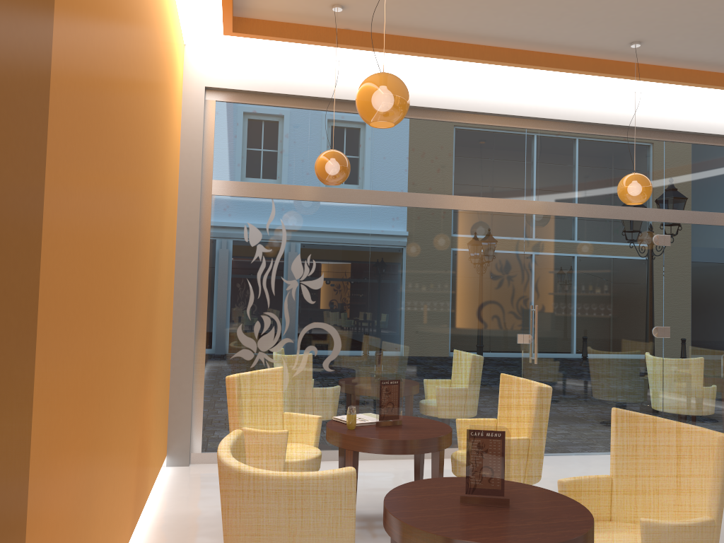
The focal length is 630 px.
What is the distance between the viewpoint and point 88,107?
2273mm

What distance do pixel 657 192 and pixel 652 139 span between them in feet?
1.91

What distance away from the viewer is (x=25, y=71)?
1.60 meters

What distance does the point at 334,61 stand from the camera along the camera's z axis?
241 inches

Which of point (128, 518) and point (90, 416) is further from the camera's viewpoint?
point (128, 518)

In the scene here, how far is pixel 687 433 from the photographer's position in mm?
3022

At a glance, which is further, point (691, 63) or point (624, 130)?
point (624, 130)

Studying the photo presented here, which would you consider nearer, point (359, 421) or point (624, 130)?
point (359, 421)

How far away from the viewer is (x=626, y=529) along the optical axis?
304cm

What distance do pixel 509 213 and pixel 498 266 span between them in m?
0.57

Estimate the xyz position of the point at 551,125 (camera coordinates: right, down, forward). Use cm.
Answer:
(201, -154, 663)

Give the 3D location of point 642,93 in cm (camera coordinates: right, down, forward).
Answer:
(303, -192, 677)

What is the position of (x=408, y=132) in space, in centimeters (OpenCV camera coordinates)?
(47, -140, 632)

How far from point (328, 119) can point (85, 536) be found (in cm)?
454

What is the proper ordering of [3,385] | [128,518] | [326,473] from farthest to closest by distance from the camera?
[128,518], [326,473], [3,385]

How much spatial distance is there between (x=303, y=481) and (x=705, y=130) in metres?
6.74

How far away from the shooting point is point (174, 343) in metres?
5.70

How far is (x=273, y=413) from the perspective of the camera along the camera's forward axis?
4745mm

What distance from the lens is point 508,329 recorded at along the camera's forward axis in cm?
644

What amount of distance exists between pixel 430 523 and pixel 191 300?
3844mm

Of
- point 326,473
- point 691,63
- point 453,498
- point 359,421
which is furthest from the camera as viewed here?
point 691,63

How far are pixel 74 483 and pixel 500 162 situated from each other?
17.2ft

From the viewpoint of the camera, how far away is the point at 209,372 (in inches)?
230
